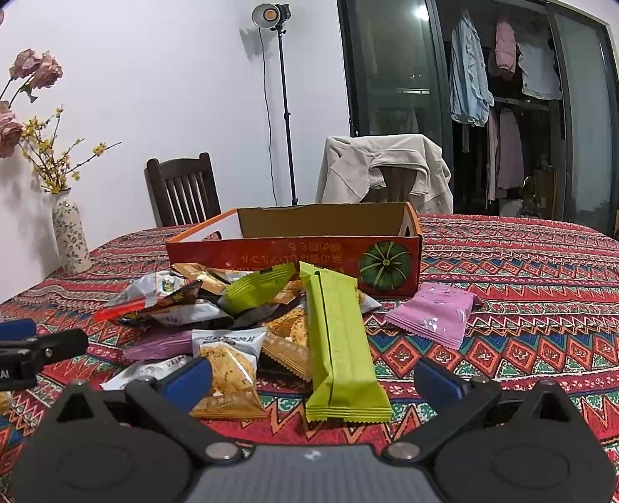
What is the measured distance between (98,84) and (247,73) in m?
1.146

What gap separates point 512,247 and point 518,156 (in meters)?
3.148

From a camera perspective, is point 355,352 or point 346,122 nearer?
point 355,352

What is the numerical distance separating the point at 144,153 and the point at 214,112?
1.764ft

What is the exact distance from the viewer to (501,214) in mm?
3145

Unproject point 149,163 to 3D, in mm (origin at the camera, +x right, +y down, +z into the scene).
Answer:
(-541, -313, 923)

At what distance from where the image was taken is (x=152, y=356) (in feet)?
0.724

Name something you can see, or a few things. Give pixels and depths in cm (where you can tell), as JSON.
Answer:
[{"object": "box", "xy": [297, 257]}, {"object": "purple packet", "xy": [434, 315], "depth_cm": 26.1}, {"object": "long green packet", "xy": [339, 340], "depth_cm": 19.9}]

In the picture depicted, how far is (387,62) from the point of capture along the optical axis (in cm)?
181.1

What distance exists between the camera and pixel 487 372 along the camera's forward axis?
0.646ft

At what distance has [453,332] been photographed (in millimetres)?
242

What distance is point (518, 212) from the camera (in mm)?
3125

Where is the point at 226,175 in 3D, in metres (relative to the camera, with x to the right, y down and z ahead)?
(-0.408, -0.383, 1.469)

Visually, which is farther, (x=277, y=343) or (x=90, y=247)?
(x=90, y=247)

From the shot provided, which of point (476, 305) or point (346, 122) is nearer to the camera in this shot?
point (476, 305)

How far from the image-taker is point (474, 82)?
2.015 metres

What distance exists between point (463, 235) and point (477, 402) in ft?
1.802

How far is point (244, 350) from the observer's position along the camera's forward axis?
20.9cm
